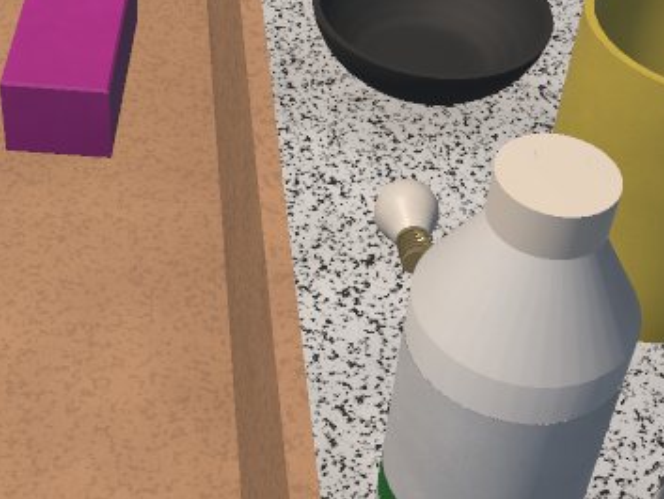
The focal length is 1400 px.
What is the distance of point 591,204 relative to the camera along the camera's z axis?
31.3 cm

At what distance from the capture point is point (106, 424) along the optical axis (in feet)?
1.386

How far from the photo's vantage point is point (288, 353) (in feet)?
0.954

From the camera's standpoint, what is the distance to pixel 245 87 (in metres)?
0.368

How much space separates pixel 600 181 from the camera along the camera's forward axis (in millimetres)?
319

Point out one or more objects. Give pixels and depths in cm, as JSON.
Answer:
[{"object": "bulb", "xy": [407, 219], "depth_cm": 48.0}, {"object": "bowl", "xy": [431, 21], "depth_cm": 59.4}]

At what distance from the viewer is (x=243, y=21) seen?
0.378 m
